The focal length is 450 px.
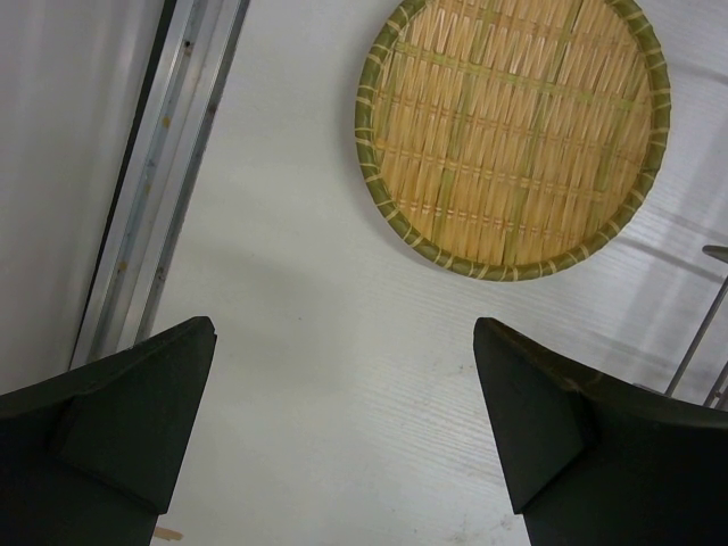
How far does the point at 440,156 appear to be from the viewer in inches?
10.15

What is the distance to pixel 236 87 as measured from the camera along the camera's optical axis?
0.257 metres

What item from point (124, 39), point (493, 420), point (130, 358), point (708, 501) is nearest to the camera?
point (708, 501)

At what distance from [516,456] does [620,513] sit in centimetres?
4.1

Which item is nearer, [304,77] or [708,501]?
[708,501]

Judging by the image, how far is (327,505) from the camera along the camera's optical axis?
306mm

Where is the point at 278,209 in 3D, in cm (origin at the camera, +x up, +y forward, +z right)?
(4.2, 27.0, -5.3)

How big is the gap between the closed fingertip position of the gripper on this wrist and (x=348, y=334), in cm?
13.7

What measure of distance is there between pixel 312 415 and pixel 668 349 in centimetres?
24.2

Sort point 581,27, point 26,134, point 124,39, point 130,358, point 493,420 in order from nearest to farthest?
point 130,358 < point 493,420 < point 581,27 < point 26,134 < point 124,39

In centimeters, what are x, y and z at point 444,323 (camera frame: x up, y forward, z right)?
(-2.8, 28.6, 5.0)

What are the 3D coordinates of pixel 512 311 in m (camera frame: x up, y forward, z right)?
(-0.020, 0.286, 0.094)

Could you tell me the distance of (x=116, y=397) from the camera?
90 mm

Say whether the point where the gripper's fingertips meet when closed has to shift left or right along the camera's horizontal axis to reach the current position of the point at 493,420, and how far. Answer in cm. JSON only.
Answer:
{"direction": "right", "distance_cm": 4.3}

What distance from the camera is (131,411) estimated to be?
96 mm

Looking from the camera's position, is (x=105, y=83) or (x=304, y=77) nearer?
(x=304, y=77)

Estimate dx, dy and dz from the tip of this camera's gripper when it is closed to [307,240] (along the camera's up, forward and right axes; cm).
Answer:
(4.0, 12.4, -3.0)

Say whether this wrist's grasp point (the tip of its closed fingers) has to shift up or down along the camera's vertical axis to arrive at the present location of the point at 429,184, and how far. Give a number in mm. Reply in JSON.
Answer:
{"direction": "up", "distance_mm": 71}

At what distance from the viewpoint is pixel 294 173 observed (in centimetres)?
26.7

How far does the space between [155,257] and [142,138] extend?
86 mm

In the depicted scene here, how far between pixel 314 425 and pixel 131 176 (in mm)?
214

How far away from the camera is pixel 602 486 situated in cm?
7.2

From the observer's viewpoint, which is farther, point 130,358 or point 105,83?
point 105,83

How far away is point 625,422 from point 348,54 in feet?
0.815

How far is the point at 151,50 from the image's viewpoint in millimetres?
298

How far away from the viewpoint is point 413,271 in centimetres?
27.9

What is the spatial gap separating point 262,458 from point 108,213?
0.204 metres
